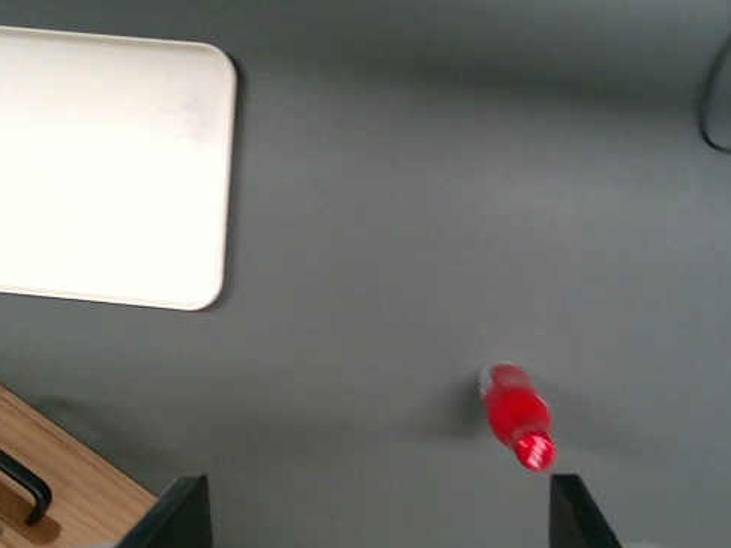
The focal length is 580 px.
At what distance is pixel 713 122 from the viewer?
0.557m

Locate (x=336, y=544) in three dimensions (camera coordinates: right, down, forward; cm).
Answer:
(-3.1, 29.5, 62.7)

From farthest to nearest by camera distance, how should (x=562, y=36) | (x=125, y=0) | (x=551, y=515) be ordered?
(x=125, y=0) > (x=562, y=36) > (x=551, y=515)

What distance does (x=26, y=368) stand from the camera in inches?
25.24

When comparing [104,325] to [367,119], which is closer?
[367,119]

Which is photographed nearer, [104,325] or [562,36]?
[562,36]

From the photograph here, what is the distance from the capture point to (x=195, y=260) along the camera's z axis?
615 millimetres

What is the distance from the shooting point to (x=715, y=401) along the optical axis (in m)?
0.577

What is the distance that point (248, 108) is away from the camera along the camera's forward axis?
0.599 metres

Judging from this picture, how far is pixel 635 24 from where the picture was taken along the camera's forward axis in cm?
55.7

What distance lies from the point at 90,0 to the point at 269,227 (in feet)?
0.944

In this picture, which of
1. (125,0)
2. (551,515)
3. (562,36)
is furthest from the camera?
(125,0)

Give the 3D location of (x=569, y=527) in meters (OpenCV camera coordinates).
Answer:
(0.042, 0.053, 0.115)

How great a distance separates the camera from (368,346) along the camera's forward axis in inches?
23.88

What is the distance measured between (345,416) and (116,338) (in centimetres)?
25.7

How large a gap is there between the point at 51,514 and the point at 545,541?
1.595ft

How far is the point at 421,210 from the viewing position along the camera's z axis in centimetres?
59.1

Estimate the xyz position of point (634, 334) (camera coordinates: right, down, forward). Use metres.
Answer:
(0.279, 0.062, 0.580)

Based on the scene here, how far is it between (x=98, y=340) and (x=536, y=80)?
0.529 meters

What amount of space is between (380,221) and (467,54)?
188 millimetres

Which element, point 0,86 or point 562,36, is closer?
point 562,36

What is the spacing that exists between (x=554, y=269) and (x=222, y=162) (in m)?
0.357

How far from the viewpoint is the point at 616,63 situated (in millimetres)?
562
